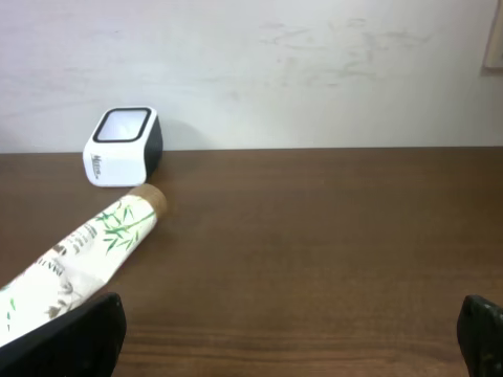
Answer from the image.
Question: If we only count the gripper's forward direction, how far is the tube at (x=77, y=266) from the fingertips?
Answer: 6.7 in.

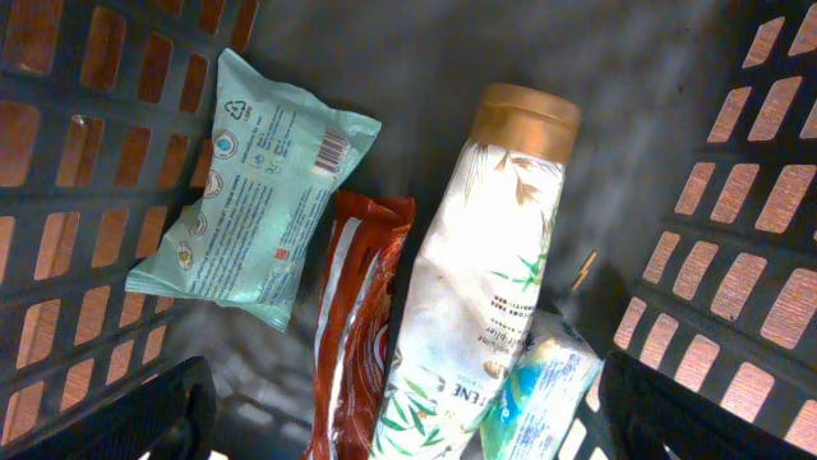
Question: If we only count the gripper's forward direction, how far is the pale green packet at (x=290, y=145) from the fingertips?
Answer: 4.9 in.

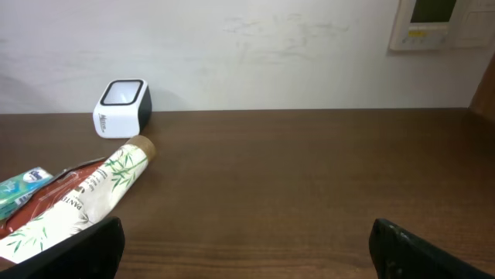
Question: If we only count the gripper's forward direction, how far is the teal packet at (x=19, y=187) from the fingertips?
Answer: 8.1 in.

